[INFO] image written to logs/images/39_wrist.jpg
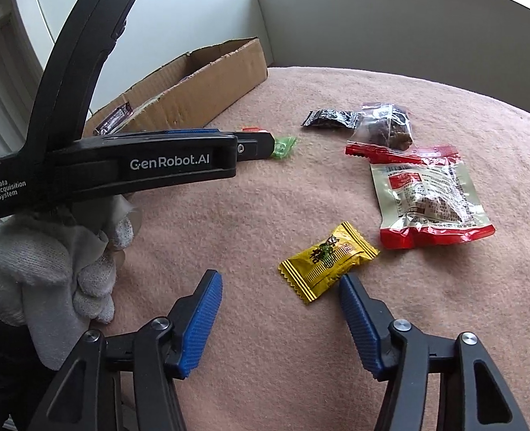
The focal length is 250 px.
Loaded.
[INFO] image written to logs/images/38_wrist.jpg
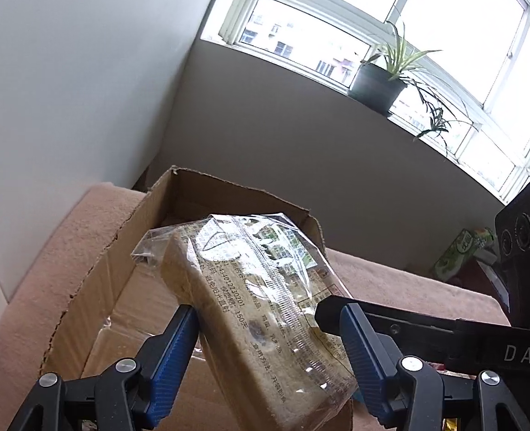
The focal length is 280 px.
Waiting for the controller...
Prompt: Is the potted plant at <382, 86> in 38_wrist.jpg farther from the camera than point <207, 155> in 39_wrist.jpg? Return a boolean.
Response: true

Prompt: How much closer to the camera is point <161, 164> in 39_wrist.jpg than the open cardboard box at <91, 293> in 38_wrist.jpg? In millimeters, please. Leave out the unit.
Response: 62

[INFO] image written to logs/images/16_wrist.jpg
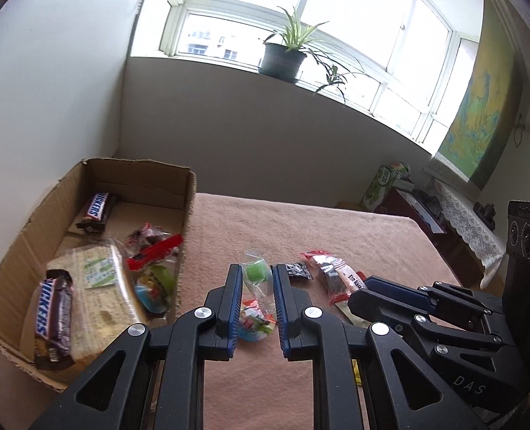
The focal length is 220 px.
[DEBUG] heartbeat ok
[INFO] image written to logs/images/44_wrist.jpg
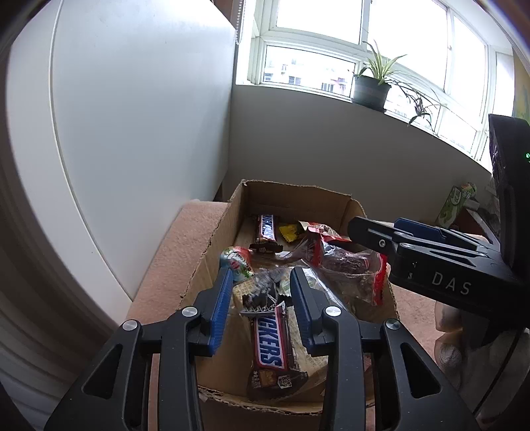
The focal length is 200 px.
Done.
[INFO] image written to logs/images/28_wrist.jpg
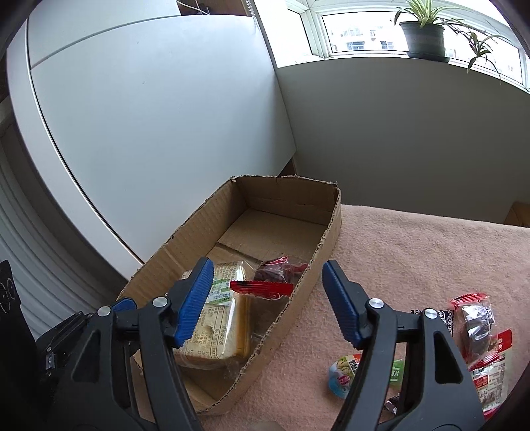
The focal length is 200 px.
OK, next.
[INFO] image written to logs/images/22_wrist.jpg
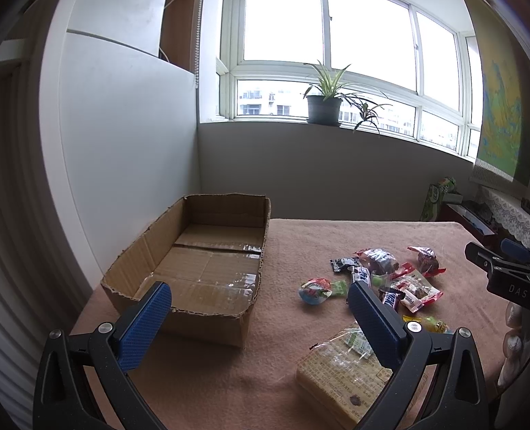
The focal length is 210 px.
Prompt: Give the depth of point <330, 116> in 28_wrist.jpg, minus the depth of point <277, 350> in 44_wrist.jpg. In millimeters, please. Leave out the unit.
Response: 469

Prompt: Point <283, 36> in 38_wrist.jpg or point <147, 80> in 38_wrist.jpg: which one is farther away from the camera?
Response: point <283, 36> in 38_wrist.jpg

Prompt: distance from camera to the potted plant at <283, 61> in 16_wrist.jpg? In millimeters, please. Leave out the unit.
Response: 573

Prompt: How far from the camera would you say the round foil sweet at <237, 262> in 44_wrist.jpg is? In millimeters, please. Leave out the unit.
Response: 211

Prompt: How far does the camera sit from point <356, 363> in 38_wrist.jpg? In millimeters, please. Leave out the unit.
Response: 85

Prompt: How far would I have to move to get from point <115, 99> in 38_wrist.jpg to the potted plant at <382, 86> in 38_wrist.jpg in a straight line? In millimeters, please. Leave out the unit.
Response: 648

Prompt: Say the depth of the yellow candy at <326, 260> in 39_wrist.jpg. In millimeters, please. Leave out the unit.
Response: 120

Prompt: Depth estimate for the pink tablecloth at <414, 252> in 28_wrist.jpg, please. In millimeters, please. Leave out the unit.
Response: 181

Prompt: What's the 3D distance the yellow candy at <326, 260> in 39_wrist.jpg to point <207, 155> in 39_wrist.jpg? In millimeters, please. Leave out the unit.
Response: 76

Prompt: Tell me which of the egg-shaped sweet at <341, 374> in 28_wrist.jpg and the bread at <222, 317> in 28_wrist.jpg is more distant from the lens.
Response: bread

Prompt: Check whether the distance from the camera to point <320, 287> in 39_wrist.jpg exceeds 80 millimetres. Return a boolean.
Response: true

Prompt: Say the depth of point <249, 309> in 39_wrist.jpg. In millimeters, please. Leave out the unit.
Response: 122

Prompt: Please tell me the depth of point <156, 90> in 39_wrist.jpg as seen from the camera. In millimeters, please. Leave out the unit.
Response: 331

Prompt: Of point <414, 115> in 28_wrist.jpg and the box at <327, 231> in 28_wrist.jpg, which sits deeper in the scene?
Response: point <414, 115> in 28_wrist.jpg

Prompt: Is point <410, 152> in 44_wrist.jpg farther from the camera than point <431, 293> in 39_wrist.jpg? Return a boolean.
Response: true

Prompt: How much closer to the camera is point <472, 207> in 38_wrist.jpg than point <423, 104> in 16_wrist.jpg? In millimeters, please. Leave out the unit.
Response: 663

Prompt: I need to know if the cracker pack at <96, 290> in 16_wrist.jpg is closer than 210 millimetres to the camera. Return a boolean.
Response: true

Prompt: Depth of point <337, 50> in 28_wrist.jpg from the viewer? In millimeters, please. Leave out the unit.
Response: 953

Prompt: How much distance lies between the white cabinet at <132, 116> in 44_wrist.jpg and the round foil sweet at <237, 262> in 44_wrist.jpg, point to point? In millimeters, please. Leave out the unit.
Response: 189

